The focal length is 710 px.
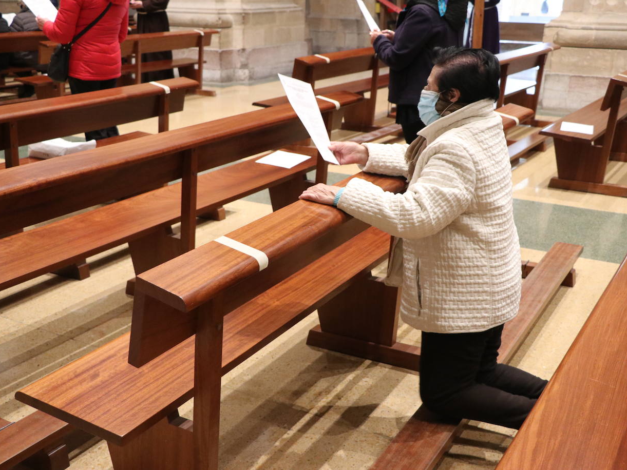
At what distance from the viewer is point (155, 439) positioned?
6.27 feet

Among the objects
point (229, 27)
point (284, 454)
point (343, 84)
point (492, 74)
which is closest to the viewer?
point (492, 74)

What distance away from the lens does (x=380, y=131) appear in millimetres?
6638

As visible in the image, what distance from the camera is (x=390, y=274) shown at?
212cm

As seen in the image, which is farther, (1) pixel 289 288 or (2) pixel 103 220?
(2) pixel 103 220

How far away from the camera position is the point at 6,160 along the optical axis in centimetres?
317

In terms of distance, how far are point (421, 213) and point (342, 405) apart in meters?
1.01

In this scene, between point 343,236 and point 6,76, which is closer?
point 343,236

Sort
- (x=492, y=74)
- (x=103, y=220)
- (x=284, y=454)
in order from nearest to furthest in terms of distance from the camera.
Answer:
(x=492, y=74)
(x=284, y=454)
(x=103, y=220)

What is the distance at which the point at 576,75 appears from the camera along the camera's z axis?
7.94 metres

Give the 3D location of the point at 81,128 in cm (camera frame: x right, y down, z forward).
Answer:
(-116, -53, 354)

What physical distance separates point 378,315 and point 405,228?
1064 millimetres

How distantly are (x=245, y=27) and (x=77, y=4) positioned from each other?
565cm

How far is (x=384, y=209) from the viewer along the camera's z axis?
1.78 meters

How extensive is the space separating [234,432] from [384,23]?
11.3 m

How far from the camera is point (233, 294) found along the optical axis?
169cm

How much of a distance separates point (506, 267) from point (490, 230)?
144 millimetres

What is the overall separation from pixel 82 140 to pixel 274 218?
4.94 meters

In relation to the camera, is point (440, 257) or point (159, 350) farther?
point (440, 257)

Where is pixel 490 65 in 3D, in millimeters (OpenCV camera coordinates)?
(467, -446, 1863)

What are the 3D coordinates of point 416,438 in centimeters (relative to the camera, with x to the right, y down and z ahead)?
(31, 61, 211)

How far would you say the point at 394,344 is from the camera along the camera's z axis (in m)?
2.83

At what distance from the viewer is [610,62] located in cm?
777
